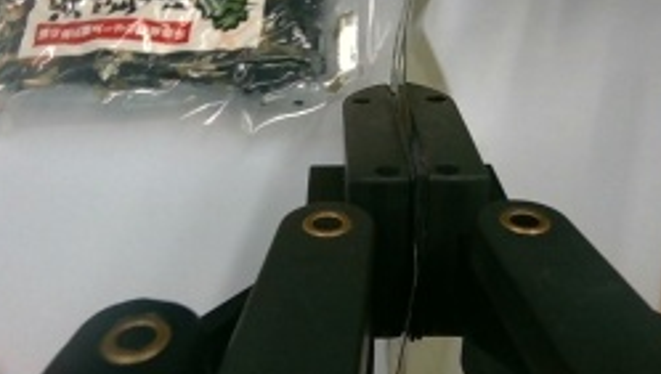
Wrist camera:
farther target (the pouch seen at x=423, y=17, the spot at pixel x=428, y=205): The pouch seen at x=423, y=17
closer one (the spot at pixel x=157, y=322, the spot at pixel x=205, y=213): The spot at pixel x=157, y=322
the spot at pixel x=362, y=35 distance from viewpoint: 0.285 m
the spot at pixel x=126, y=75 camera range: 0.271 m
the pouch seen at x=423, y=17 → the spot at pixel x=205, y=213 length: 0.147 m
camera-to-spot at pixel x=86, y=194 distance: 0.266 m
